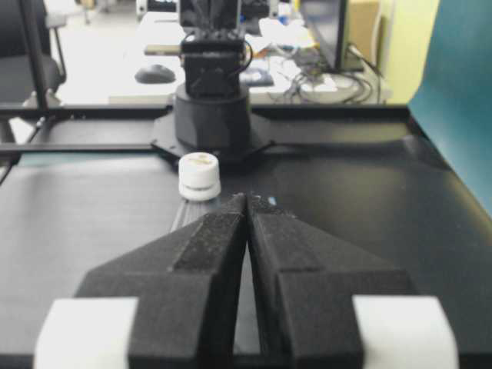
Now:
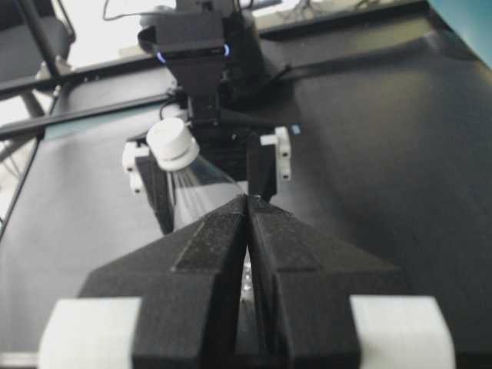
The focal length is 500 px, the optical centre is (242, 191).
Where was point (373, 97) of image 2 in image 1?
[350, 185]
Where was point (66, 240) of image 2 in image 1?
[20, 268]
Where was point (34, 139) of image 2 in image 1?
[7, 163]
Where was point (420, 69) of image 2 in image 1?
[396, 168]
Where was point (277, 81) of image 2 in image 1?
[261, 153]
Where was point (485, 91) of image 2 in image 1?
[454, 198]
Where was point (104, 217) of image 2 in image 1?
[65, 252]
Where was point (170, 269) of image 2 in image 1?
on the gripper
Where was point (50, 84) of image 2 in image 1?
[35, 115]
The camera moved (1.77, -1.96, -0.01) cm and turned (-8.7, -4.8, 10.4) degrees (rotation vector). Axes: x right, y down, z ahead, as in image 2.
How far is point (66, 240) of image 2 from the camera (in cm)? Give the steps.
Same point in image 1: (20, 268)
Lens distortion: small
With the camera's turn undone = (20, 268) rotated by (8.7, 4.8, -10.4) degrees = (81, 224)
Disparity in y = 224 - 240 = -16 px
Pixels from centre = 224 - 191 = 33 px
Depth = (focal length · move down - pixels from centre · move ahead) / disparity = (500 · (-1.96) - 33 · (-0.01)) / (-16) = (-980 - (-0.33)) / (-16) = -979.67 / (-16) = 61.2 cm
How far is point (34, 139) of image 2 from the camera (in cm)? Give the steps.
Same point in image 1: (7, 163)
Lens distortion: small
With the camera's turn undone = (7, 163) rotated by (8.7, 4.8, -10.4) degrees = (45, 127)
Disparity in y = 127 - 139 = -12 px
Pixels from centre = 127 - 191 = -64 px
Depth = (focal length · move down - pixels from centre · move ahead) / disparity = (500 · (-1.96) - (-64) · (-0.01)) / (-12) = (-980 - 0.64) / (-12) = -980.64 / (-12) = 81.7 cm
